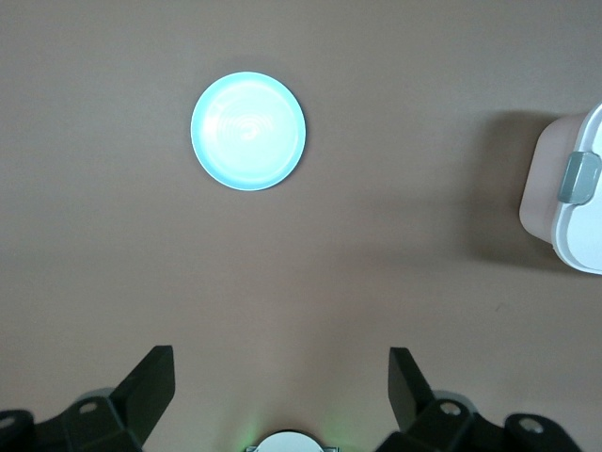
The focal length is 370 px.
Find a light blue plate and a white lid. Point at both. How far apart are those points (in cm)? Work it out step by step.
Light blue plate: pixel (247, 124), depth ≈ 59.2 cm
White lid: pixel (578, 223), depth ≈ 46.7 cm
Difference across the image ≈ 47.5 cm
Depth difference = 59.2 − 46.7 = 12.5 cm
Straight-line distance = √(difference across the image² + depth difference²) = √(47.5² + 12.5²) = 49.1 cm
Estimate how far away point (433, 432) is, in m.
0.094
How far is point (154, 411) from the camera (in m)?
0.133
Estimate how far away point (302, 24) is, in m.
0.566
